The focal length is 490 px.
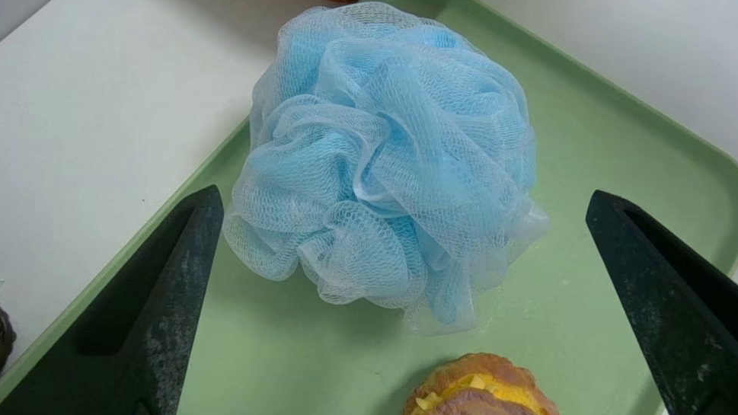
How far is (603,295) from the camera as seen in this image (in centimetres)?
26.7

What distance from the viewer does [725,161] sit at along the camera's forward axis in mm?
288

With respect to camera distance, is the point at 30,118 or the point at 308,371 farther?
the point at 30,118

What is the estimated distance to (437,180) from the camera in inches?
6.85

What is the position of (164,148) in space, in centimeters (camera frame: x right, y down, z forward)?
(-12.2, -3.5, 29.4)

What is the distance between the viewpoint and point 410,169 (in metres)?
0.174

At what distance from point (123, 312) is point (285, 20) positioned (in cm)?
28.4

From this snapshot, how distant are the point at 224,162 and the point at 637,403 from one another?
25.9 cm

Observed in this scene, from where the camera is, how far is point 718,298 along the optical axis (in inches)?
3.40

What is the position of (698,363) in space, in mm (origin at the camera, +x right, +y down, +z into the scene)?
(56, 27, 82)

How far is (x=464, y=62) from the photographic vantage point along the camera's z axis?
0.190m

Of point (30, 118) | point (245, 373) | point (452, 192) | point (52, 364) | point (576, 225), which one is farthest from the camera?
point (30, 118)

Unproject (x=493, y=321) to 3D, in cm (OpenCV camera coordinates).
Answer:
(6.7, 6.1, 26.1)

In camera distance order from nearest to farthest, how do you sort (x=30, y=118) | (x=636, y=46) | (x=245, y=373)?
1. (x=245, y=373)
2. (x=30, y=118)
3. (x=636, y=46)

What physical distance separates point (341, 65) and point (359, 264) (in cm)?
7.5

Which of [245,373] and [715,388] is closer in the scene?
[715,388]

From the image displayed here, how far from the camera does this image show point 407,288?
0.622 feet

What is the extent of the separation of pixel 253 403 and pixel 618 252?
198 mm

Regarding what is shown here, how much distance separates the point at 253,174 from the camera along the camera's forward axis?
18.3cm

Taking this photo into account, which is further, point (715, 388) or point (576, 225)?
point (576, 225)

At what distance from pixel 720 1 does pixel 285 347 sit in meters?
0.369

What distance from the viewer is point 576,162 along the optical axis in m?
0.294

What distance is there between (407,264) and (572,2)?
25.6cm
